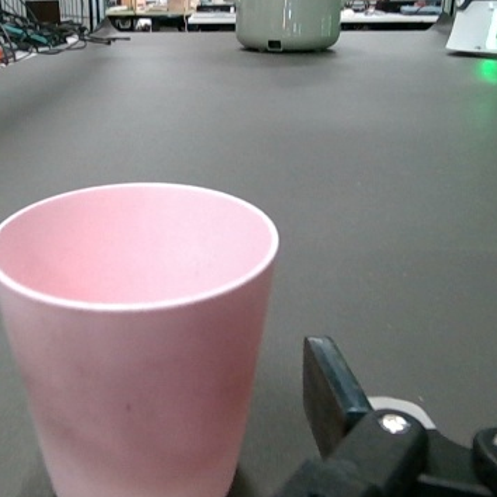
1. Is the pink cup at x=132, y=287 within a radius of 7 cm around the gripper fingertips? Format: JSON
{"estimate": true}
